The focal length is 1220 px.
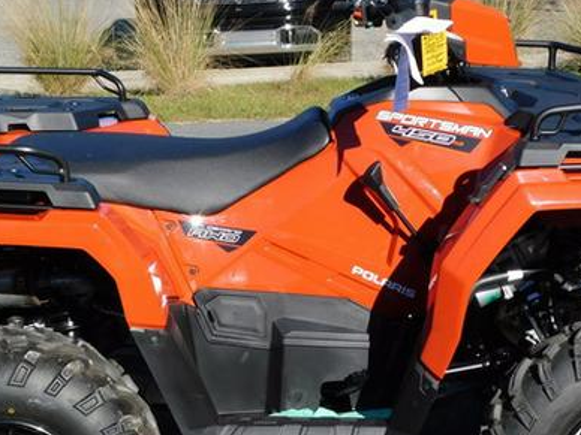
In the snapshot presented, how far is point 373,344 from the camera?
3709 mm

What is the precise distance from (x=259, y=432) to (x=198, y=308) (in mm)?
412

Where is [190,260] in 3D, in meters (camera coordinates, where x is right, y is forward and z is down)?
(-0.30, 3.67, 0.13)

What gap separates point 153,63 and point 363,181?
742 cm

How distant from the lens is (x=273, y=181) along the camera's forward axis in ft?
12.1

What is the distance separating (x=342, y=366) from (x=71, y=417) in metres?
0.84

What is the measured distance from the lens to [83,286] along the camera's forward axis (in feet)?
12.1

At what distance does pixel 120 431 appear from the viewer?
3.35 meters

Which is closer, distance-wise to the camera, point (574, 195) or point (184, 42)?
point (574, 195)

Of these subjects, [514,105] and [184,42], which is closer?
[514,105]

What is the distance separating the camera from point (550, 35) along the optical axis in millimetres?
12084

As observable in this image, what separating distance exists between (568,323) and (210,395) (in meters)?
1.08

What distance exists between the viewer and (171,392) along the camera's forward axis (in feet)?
11.5

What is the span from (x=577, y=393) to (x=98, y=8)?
1259cm

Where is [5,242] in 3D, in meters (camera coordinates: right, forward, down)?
(-0.80, 3.40, 0.07)

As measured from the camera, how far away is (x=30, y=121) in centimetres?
431

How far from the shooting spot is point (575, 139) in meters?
3.37

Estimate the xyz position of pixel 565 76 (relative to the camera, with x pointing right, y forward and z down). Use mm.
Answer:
(896, 3961, -459)

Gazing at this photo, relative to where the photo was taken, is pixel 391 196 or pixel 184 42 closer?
pixel 391 196

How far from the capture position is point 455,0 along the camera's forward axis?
3826 millimetres

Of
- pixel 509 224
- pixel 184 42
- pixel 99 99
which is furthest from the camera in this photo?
pixel 184 42

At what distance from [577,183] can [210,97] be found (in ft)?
24.5

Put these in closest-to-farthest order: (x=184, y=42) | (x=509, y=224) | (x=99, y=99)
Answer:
(x=509, y=224)
(x=99, y=99)
(x=184, y=42)
